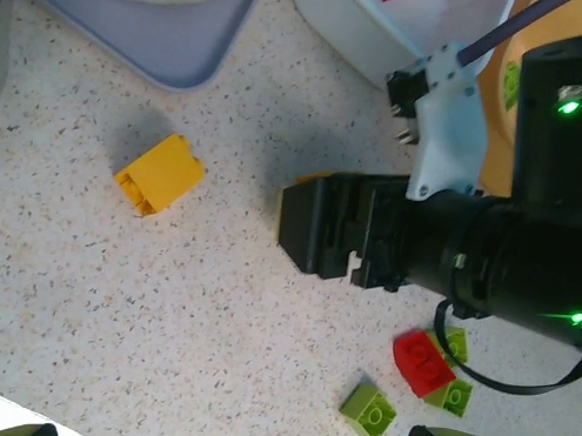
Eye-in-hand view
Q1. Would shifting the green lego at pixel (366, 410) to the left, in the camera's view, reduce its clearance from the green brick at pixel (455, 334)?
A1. no

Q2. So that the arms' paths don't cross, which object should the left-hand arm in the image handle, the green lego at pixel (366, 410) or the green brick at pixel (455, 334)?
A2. the green lego

